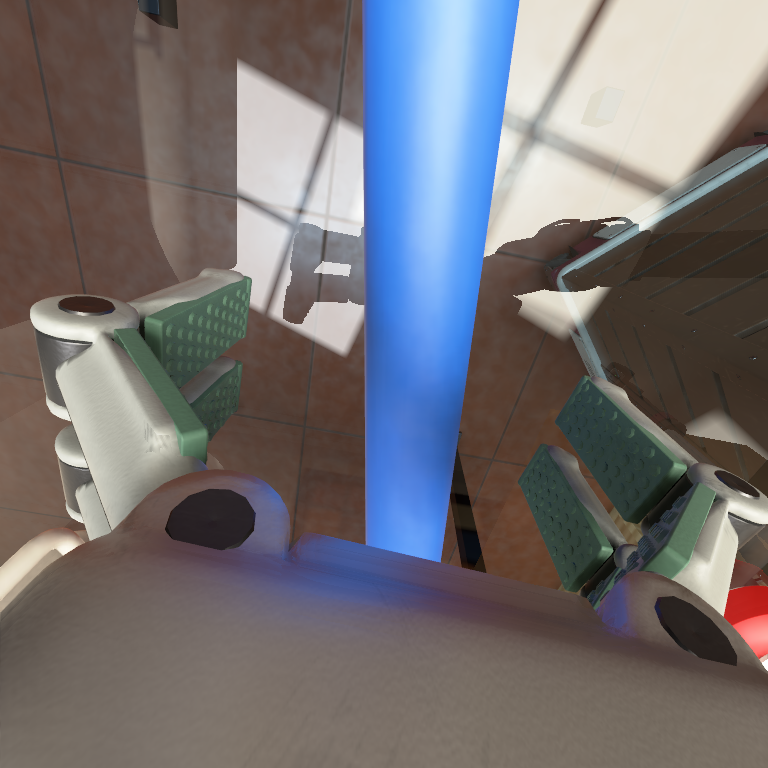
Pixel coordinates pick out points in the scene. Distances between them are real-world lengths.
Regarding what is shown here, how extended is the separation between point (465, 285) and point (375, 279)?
0.03 meters

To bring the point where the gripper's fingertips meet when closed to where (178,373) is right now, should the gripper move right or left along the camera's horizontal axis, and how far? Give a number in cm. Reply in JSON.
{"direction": "left", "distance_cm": 5.4}

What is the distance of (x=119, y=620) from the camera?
0.086ft

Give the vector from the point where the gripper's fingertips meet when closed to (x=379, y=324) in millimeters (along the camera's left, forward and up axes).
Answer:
(8, 2, 24)

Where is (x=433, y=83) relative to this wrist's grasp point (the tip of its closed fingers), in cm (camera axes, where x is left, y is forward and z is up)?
(-0.6, -3.6, 8.1)

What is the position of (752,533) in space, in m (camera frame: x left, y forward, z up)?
(-0.077, 0.076, -0.031)

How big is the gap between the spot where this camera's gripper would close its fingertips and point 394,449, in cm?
3.3

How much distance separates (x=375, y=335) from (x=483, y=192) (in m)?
0.06

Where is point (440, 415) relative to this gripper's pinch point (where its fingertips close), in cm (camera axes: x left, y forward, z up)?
(-1.6, 1.4, -1.0)

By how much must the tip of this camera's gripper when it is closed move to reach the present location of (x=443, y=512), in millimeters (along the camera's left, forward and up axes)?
(-23, 47, -60)

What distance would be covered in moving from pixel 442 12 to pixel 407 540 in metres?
0.19

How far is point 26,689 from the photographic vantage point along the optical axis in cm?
2.2

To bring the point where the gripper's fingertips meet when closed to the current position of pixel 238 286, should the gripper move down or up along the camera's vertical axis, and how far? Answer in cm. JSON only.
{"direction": "up", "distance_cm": 3.1}

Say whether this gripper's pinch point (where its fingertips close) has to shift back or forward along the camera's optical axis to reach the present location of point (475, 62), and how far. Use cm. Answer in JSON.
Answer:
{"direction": "back", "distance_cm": 3.6}

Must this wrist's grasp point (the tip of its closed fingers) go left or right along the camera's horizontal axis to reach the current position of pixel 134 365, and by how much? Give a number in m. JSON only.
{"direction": "left", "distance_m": 0.046}

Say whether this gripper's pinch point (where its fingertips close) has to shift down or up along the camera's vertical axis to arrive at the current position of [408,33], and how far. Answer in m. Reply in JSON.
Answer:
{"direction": "up", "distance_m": 0.091}

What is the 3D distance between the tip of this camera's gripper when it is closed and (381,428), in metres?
0.03

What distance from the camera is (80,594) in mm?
27

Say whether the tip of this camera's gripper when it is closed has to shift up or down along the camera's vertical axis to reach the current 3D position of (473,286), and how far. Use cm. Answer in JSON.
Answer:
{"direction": "up", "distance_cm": 3.7}

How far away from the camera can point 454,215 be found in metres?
0.11
